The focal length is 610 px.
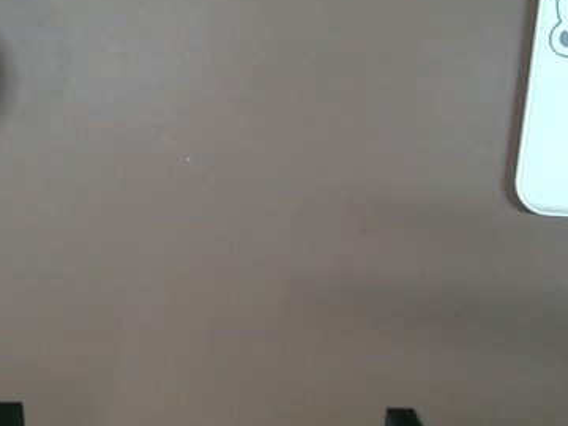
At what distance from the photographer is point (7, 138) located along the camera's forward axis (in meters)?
0.600

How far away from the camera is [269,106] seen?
0.604m

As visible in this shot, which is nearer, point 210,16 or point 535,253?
point 210,16

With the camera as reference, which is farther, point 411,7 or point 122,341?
point 122,341

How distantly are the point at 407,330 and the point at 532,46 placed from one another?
30.7cm

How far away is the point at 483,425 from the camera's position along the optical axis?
663 mm

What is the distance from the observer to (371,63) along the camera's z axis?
23.69 inches

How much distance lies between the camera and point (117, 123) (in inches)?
23.68

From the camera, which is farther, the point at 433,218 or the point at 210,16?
the point at 433,218

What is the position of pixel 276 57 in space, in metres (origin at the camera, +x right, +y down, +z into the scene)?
(-0.007, -0.152, 0.597)

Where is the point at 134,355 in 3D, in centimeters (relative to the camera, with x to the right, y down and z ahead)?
(-15.8, 15.1, 63.9)

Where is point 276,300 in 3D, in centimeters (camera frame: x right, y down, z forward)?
(-0.8, 9.1, 63.5)

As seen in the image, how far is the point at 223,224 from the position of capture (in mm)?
621

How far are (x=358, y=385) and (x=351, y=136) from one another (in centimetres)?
26.1

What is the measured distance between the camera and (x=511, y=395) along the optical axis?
659 mm

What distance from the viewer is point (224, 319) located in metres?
0.636

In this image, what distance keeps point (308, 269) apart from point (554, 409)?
30.3cm

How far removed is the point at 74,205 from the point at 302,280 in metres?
0.245

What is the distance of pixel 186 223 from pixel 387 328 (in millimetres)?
234

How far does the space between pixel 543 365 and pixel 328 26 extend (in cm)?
41.4

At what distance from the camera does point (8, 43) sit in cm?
58.6
